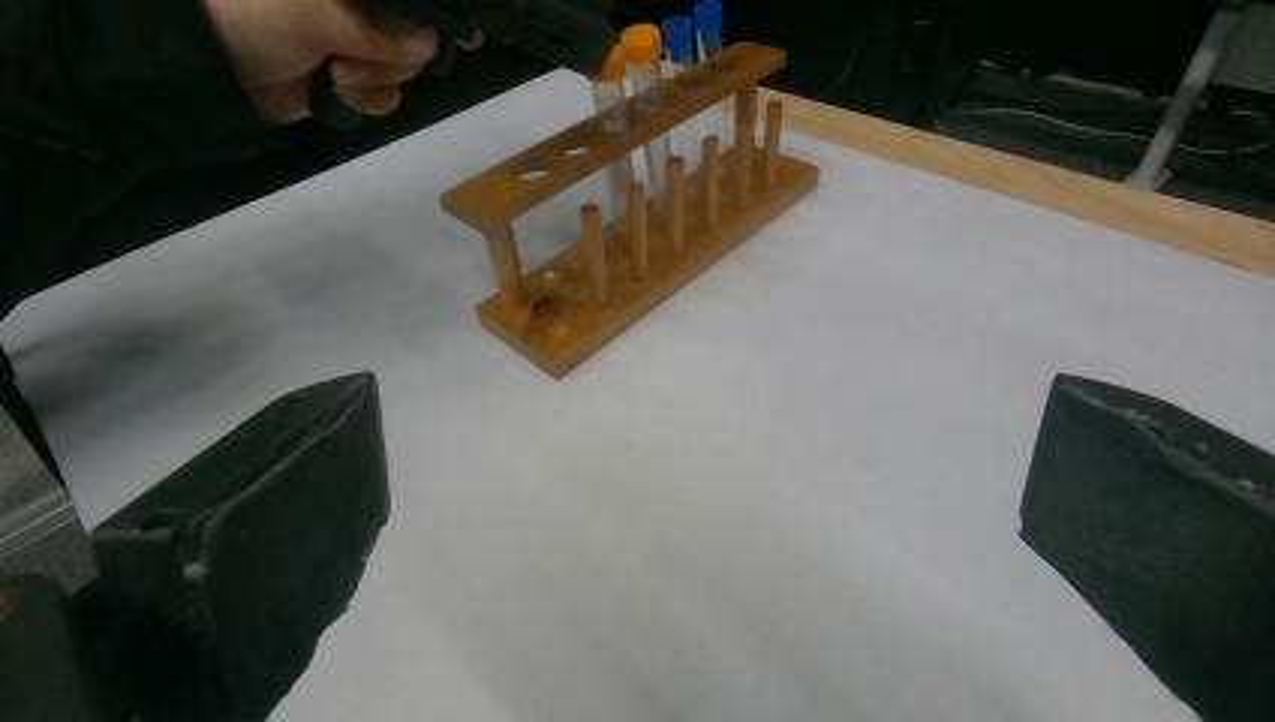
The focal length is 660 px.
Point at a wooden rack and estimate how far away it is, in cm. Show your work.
Pixel: (563, 308)
Endpoints: (598, 119), (681, 284)
Size in the image = sqrt((681 - 598)^2 + (284 - 119)^2) = 185 px
Real size: about 9.8 cm
Distance from the camera = focal length * real size / size in the image = 660 * 9.8 / 185 = 35.0 cm
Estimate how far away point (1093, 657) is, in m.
0.219
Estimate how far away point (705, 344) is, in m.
0.344
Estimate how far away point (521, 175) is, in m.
0.328
